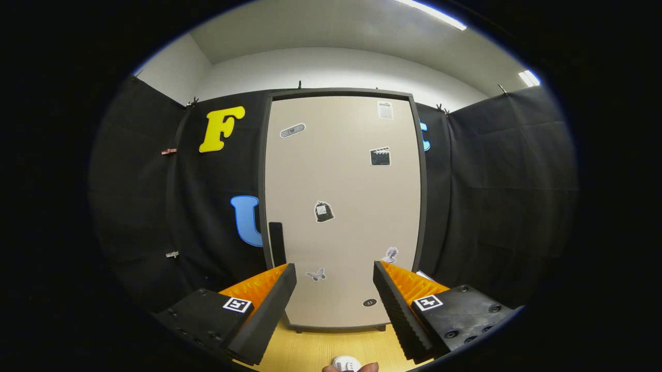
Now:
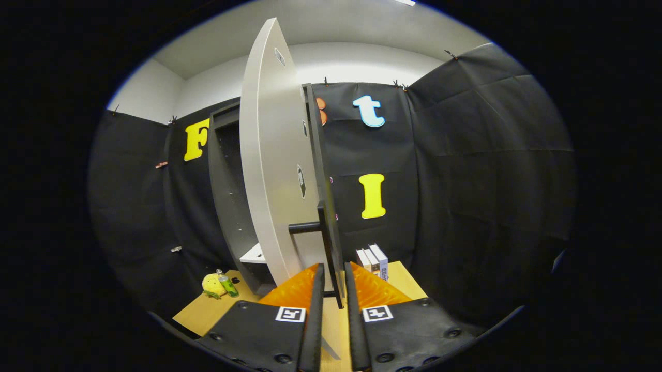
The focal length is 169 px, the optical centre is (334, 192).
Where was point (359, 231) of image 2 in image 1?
hidden
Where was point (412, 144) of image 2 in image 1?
[449, 173]
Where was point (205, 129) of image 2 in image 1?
[231, 118]
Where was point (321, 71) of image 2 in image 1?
[372, 81]
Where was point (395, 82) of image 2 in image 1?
[438, 106]
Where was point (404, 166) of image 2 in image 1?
[440, 194]
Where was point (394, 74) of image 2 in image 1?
[438, 98]
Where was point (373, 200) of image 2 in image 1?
hidden
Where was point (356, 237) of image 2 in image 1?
hidden
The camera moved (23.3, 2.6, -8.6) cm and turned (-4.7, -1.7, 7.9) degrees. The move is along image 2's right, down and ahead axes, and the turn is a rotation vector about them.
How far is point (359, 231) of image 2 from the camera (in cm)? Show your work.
In image 1: hidden, so can't triangulate
Depth by eye ≈ 95.3 cm
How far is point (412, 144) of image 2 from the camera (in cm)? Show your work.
In image 1: (449, 173)
Lens distortion: too large to triangulate
Depth by eye ≈ 92.9 cm
